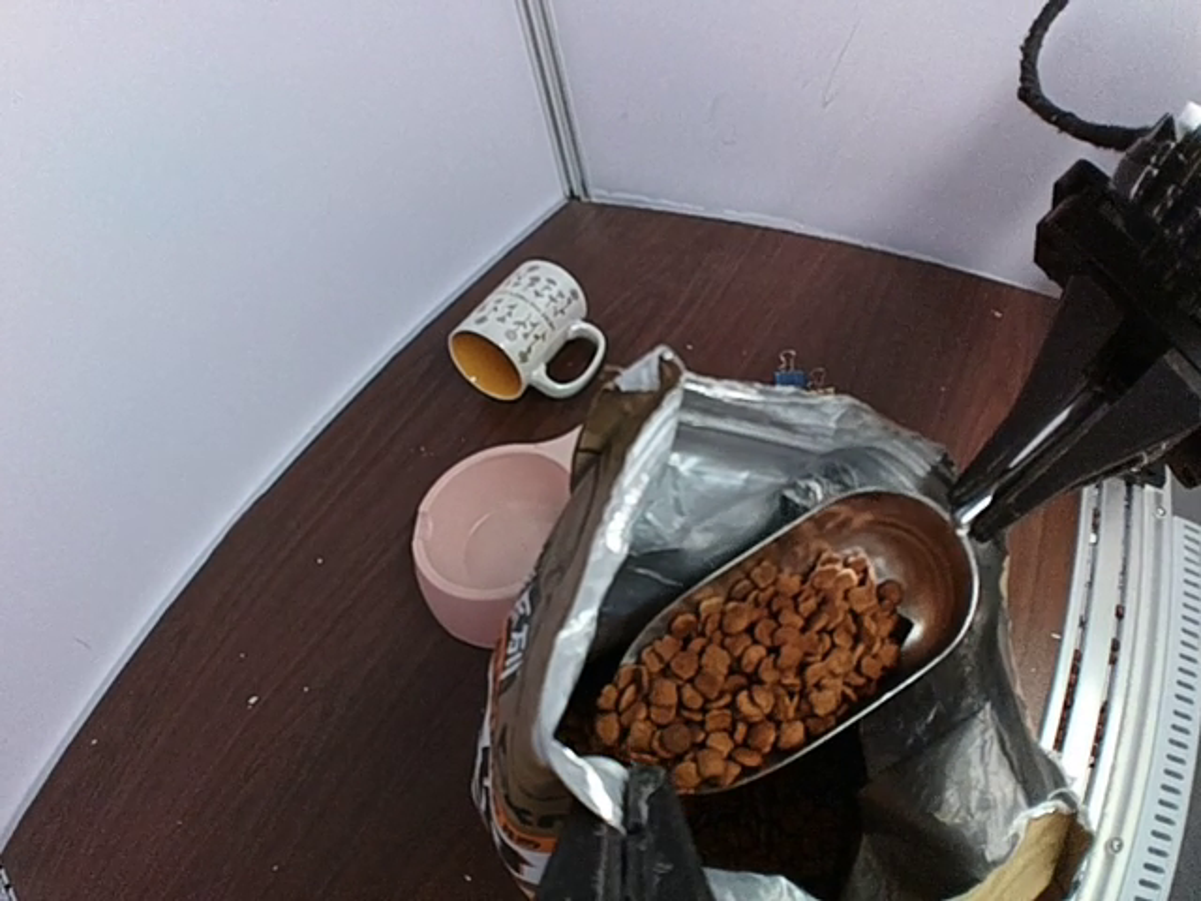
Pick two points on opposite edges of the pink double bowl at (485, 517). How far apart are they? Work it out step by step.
Actual size ≈ 14.9 cm
Opposite edges: (436, 619), (522, 443)
Size in the image = sqrt((522 - 436)^2 + (619 - 443)^2) = 196 px
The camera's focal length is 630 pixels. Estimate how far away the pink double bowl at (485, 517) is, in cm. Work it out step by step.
Depth = focal length * actual size / size in the image = 630 * 14.9 / 196 = 47.9 cm
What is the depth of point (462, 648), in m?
0.44
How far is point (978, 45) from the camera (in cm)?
47.7
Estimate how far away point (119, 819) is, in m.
0.37
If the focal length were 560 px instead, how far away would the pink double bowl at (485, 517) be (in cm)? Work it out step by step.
Depth = focal length * actual size / size in the image = 560 * 14.9 / 196 = 42.6 cm
